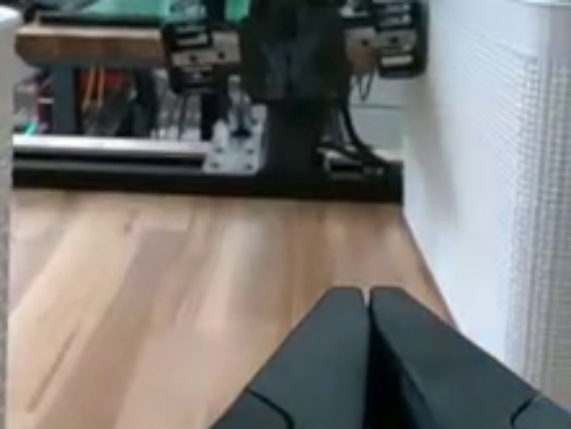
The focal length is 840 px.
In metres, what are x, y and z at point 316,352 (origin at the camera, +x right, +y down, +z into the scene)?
(0.003, 0.014, 0.084)

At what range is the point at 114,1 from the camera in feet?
7.191

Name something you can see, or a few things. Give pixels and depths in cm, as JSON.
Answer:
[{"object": "table", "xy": [200, 285], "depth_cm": 59.0}]

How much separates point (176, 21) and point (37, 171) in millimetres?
258

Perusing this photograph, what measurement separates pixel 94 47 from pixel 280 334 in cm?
143.6

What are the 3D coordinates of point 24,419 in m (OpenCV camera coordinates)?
(-0.132, 0.104, 0.429)

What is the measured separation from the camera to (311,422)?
6.9 centimetres

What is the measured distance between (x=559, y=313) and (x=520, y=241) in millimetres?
40

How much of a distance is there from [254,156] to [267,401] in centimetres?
74.2

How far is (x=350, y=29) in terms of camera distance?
1.925 ft

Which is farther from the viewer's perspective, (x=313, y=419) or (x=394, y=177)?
(x=394, y=177)

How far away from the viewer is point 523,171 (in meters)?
0.382

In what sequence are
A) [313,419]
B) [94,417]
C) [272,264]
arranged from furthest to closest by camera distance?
[272,264] > [94,417] > [313,419]

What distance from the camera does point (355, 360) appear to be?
8.2 centimetres

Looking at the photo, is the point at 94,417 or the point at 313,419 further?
the point at 94,417

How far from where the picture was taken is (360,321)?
0.093 m

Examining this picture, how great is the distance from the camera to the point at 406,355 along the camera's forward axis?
0.085 m

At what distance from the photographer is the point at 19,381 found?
18.27 inches
